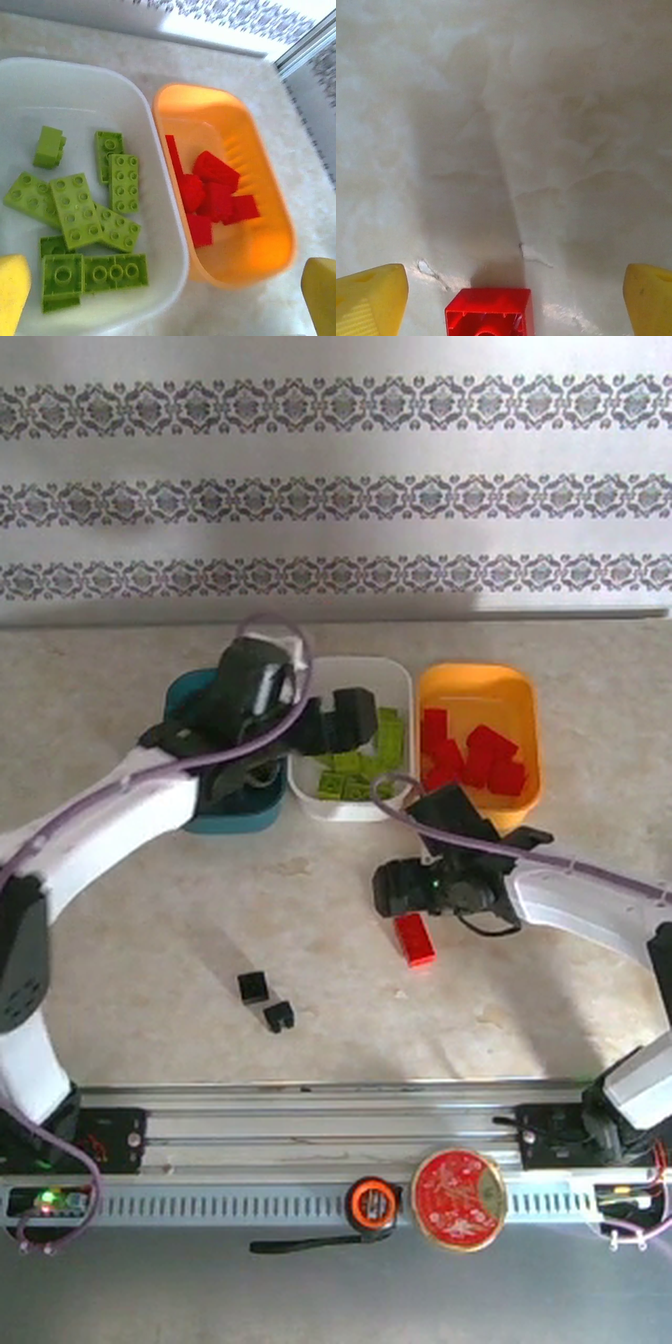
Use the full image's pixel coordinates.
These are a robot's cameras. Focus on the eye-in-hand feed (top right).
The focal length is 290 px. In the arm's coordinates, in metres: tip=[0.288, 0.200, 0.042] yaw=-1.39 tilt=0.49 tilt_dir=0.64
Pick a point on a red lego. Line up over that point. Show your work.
Red lego: pixel (489, 316)
Spot straight below the gripper: (532, 250)
Gap right in the image ≈ -0.015 m
Gap up in the image ≈ -0.024 m
Image right, in the arm's axes = (cos(yaw), sin(yaw)) = (cos(-1.39), sin(-1.39)) = (0.180, -0.984)
Image up, in the arm's axes = (-sin(yaw), cos(yaw)) = (0.984, 0.180)
Move = gap right × image right + gap up × image up = -0.015 × (0.180, -0.984) + (-0.024) × (0.984, 0.180) = (-0.026, 0.010) m
Goal = tip + move = (0.288, 0.200) + (-0.026, 0.010) = (0.262, 0.210) m
Distance to move = √((-0.026)² + 0.010²) = 0.028 m
Lined up to begin with (within 0.02 m)? 0.028 ≥ 0.02, so no
